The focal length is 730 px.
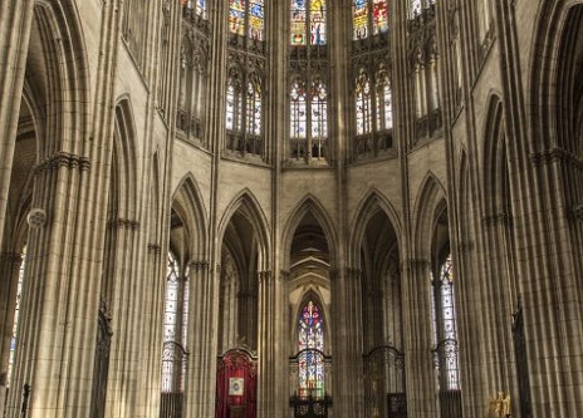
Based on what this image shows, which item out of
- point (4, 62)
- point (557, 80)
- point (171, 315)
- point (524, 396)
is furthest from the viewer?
point (171, 315)

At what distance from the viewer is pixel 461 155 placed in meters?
24.9

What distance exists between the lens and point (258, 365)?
3022 centimetres

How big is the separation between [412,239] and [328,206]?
3730 millimetres

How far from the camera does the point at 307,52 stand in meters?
31.3

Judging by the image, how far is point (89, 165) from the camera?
16806 mm

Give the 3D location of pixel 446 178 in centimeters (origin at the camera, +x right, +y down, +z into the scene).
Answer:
(545, -106, 2560)

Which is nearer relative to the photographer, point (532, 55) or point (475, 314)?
point (532, 55)

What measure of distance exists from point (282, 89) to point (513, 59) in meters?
14.3

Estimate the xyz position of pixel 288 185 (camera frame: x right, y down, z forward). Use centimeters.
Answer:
(-12, -98, 2985)

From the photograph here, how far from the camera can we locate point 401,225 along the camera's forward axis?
2834 centimetres

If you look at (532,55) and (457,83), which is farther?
(457,83)

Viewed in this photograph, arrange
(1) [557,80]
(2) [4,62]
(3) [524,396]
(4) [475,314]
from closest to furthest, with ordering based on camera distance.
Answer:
(2) [4,62], (1) [557,80], (3) [524,396], (4) [475,314]

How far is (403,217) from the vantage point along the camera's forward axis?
28.3 m

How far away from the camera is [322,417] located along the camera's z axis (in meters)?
27.8

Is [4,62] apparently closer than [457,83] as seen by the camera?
Yes

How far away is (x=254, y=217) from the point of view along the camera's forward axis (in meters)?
29.7

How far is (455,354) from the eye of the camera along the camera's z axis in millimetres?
30869

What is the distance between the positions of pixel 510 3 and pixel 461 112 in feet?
22.2

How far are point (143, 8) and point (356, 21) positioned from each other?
11556 millimetres

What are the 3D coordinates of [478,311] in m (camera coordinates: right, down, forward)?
(5.93, 3.26, 23.39)

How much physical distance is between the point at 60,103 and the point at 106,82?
1483 mm

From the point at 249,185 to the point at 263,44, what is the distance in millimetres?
6452
